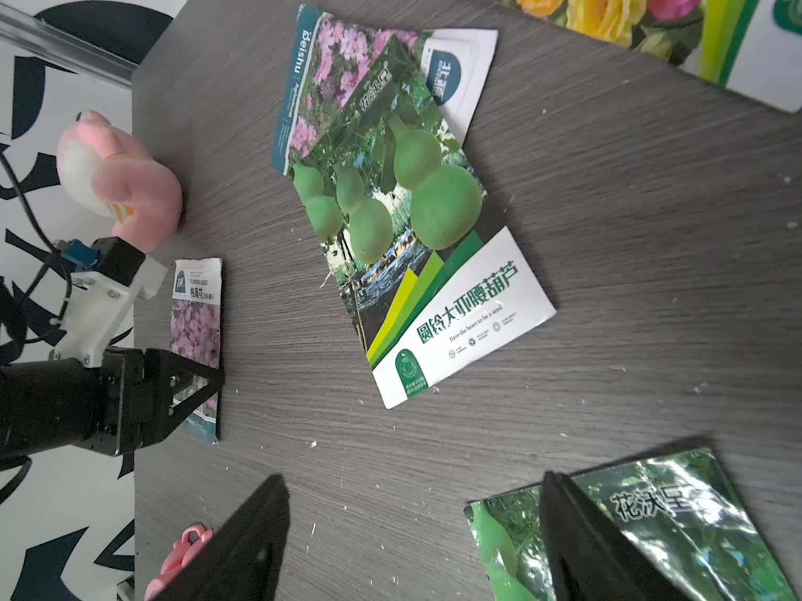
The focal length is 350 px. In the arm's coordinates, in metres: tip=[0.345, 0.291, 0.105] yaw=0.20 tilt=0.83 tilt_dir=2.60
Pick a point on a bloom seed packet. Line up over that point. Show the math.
Bloom seed packet: at (758, 31)
Where the gripper would land: (543, 417)
Offset right in the picture ≈ 0.077 m
Offset up in the picture ≈ 0.131 m
Picture right, in the arm's axes = (cos(yaw), sin(yaw)) = (cos(0.20), sin(0.20)) = (0.980, 0.199)
Picture up, in the arm's axes = (-sin(yaw), cos(yaw)) = (-0.199, 0.980)
Move = offset right × picture right + offset up × picture up = 0.077 × (0.980, 0.199) + 0.131 × (-0.199, 0.980) = (0.049, 0.144) m
Target = tip + move = (0.345, 0.291) + (0.049, 0.144) = (0.394, 0.435) m
Length of the move = √(0.049² + 0.144²) = 0.152 m
Already lined up (within 0.02 m)? 0.152 ≥ 0.02, so no
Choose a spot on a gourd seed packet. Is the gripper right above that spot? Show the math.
Gourd seed packet: at (442, 294)
Where the gripper would land: (543, 417)
Offset right in the picture ≈ -0.052 m
Offset up in the picture ≈ 0.053 m
Picture right, in the arm's axes = (cos(yaw), sin(yaw)) = (cos(0.20), sin(0.20)) = (0.980, 0.199)
Picture up, in the arm's axes = (-sin(yaw), cos(yaw)) = (-0.199, 0.980)
Move = offset right × picture right + offset up × picture up = -0.052 × (0.980, 0.199) + 0.053 × (-0.199, 0.980) = (-0.062, 0.042) m
Target = tip + move = (0.345, 0.291) + (-0.062, 0.042) = (0.283, 0.333) m
Length of the move = √((-0.062)² + 0.042²) = 0.075 m
Lined up (within 0.02 m)? 0.075 ≥ 0.02, so no
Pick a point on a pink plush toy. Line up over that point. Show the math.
Pink plush toy: at (111, 176)
Where the gripper would land: (543, 417)
Offset right in the picture ≈ -0.384 m
Offset up in the picture ≈ 0.166 m
Picture right, in the arm's axes = (cos(yaw), sin(yaw)) = (cos(0.20), sin(0.20)) = (0.980, 0.199)
Picture up, in the arm's axes = (-sin(yaw), cos(yaw)) = (-0.199, 0.980)
Move = offset right × picture right + offset up × picture up = -0.384 × (0.980, 0.199) + 0.166 × (-0.199, 0.980) = (-0.409, 0.086) m
Target = tip + move = (0.345, 0.291) + (-0.409, 0.086) = (-0.064, 0.377) m
Length of the move = √((-0.409)² + 0.086²) = 0.418 m
Already lined up (within 0.02 m)? 0.418 ≥ 0.02, so no
